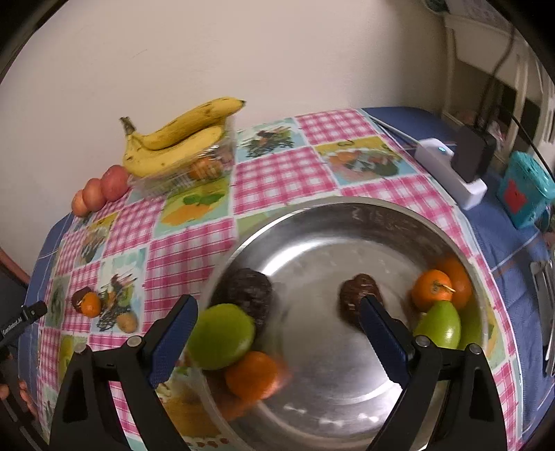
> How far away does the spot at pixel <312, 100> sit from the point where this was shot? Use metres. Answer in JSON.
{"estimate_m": 0.352}
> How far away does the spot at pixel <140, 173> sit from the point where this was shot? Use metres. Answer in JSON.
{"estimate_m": 0.258}
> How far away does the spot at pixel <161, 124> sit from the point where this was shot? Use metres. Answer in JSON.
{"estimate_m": 0.347}
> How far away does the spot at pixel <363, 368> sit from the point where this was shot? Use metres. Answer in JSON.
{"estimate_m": 0.132}
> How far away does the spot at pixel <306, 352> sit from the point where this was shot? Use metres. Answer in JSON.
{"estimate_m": 0.150}
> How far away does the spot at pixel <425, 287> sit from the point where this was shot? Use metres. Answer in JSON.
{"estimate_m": 0.130}
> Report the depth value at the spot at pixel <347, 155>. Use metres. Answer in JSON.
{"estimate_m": 0.270}
